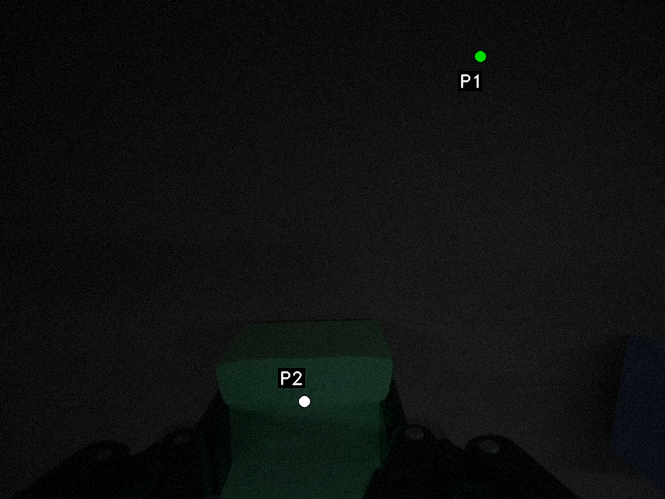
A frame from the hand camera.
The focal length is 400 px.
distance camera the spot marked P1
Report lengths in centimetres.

18.6 centimeters

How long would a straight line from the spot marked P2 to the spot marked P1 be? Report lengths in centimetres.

16.9 centimeters

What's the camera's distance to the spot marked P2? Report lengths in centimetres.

13.2 centimeters

